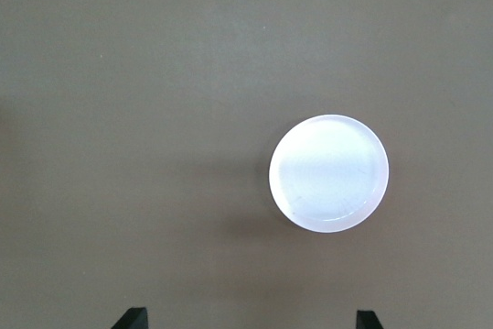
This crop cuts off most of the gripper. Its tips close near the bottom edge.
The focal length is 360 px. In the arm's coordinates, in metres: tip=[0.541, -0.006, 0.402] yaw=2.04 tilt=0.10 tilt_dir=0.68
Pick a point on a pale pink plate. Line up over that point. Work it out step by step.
Pale pink plate: pixel (329, 172)
Where the gripper would land: (263, 172)
Gap right in the picture ≈ 0.104 m
Gap up in the picture ≈ 0.000 m
Picture right, in the arm's axes = (cos(yaw), sin(yaw)) = (cos(2.04), sin(2.04)) = (-0.452, 0.892)
Picture up, in the arm's axes = (-sin(yaw), cos(yaw)) = (-0.892, -0.452)
Move = gap right × picture right + gap up × picture up = 0.104 × (-0.452, 0.892) + 0.000 × (-0.892, -0.452) = (-0.047, 0.093) m
New position = tip + move = (0.541, -0.006) + (-0.047, 0.093) = (0.494, 0.087) m
Distance to move = √((-0.047)² + 0.093²) = 0.104 m
Lined up already (within 0.02 m)? 0.104 ≥ 0.02, so no
